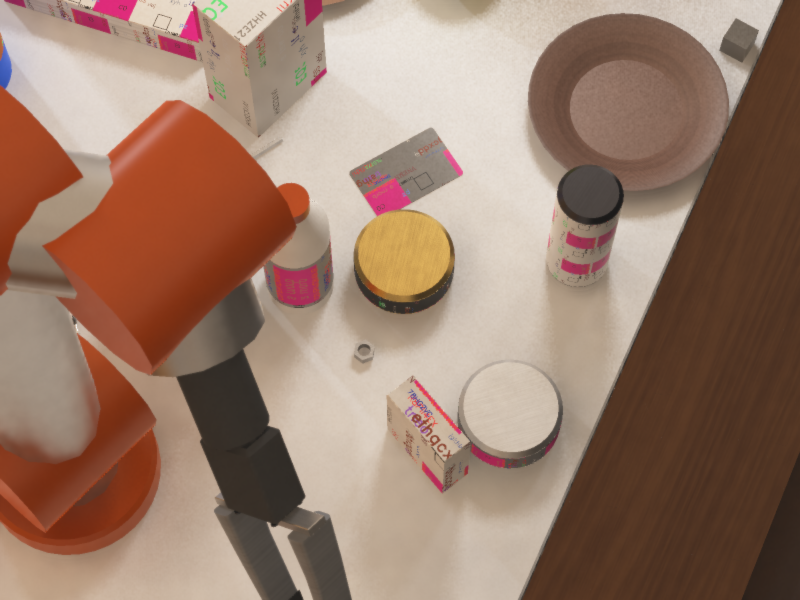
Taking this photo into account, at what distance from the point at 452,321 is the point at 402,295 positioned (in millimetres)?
56

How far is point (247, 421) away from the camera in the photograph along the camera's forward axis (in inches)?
46.00

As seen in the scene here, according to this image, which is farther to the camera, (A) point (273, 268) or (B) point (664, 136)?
(B) point (664, 136)

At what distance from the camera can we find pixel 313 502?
5.188 feet

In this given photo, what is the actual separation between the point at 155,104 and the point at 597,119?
15.35 inches

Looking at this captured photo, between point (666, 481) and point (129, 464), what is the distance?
0.96 meters

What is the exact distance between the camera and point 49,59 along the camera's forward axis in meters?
1.74

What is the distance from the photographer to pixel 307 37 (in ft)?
5.41

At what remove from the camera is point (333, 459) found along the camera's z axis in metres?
1.59

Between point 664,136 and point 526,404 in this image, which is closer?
point 526,404

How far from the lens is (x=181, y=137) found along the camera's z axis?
42.88 inches

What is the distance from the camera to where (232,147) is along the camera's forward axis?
1.09 meters

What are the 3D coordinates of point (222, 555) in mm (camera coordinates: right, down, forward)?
(-143, 205, 1564)

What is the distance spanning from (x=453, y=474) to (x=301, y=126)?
0.35 meters

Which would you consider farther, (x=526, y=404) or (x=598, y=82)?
(x=598, y=82)

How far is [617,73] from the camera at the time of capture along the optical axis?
1729mm

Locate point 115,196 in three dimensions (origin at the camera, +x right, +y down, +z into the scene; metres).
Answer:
(-0.157, -0.057, 1.075)
